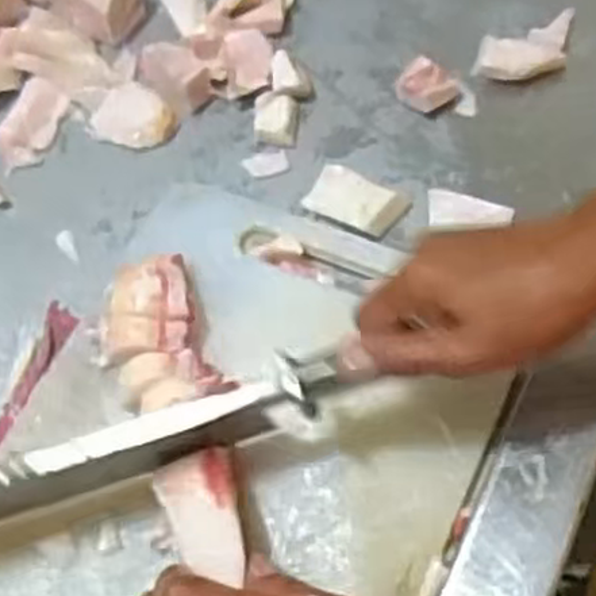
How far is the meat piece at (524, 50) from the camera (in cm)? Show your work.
Opposite edges: (472, 69), (568, 36)
Physical size ≈ 6.7 cm
Apparent size = √((568 − 472)² + (69 − 36)²) = 102 px
Focal length ≈ 970 px
Distance = focal length × physical size / apparent size = 970 × 6.7 / 102 = 63.7 cm
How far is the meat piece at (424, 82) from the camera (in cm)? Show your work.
Opposite edges: (405, 67), (454, 105)
Physical size ≈ 4.0 cm
Apparent size = √((454 − 405)² + (105 − 67)²) = 62 px
Distance = focal length × physical size / apparent size = 970 × 4.0 / 62 = 62.6 cm
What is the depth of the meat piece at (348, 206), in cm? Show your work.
Opposite edges: (313, 183), (398, 223)
Physical size ≈ 5.7 cm
Apparent size = √((398 − 313)² + (223 − 183)²) = 94 px
Distance = focal length × physical size / apparent size = 970 × 5.7 / 94 = 58.8 cm
